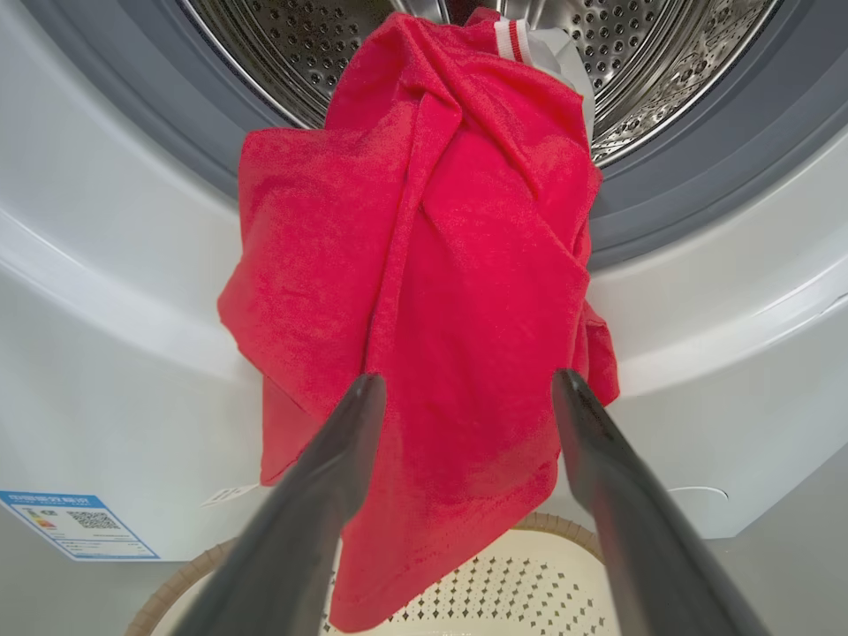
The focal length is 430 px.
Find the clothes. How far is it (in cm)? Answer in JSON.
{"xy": [446, 266], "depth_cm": 15.5}
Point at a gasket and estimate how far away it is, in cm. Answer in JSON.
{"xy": [711, 177], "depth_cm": 16.8}
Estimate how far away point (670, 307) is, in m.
0.208
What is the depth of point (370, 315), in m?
0.149
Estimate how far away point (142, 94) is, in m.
0.133
